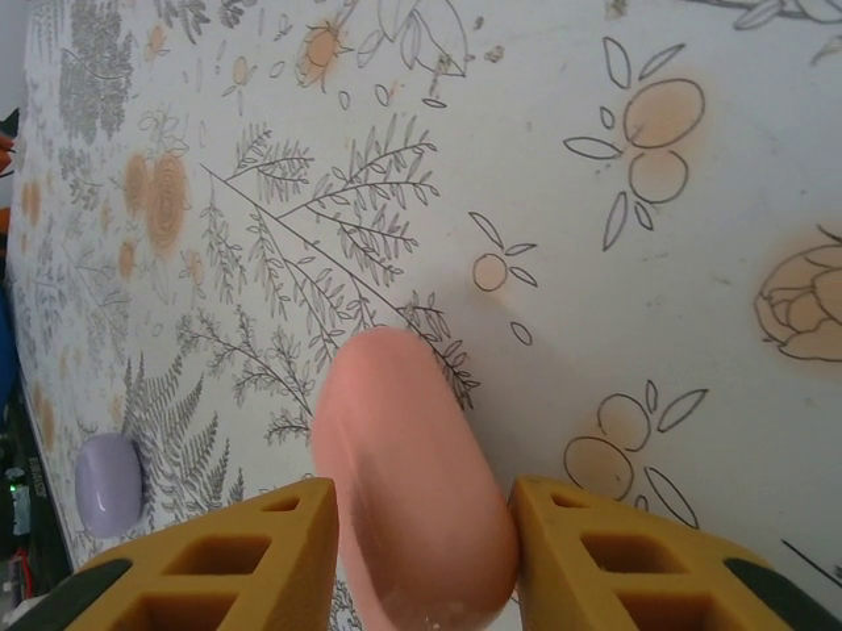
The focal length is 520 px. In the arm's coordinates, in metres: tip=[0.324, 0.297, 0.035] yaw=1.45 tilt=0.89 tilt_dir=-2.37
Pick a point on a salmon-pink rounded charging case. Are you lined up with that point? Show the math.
Salmon-pink rounded charging case: at (409, 488)
Going straight down, the gripper lands at: (425, 503)
Error right in the image ≈ 0.001 m
Error up in the image ≈ 0.004 m
Image right, in the arm's axes = (cos(yaw), sin(yaw)) = (cos(1.45), sin(1.45)) = (0.121, 0.993)
Image up, in the arm's axes = (-sin(yaw), cos(yaw)) = (-0.993, 0.121)
Move = error right * image right + error up * image up = 0.001 * (0.121, 0.993) + 0.004 * (-0.993, 0.121) = (-0.004, 0.001) m
New position = tip + move = (0.324, 0.297) + (-0.004, 0.001) = (0.320, 0.298) m
Length of the move = sqrt((-0.004)^2 + 0.001^2) = 0.004 m
Lined up (within 0.02 m)? 0.004 < 0.02, so yes
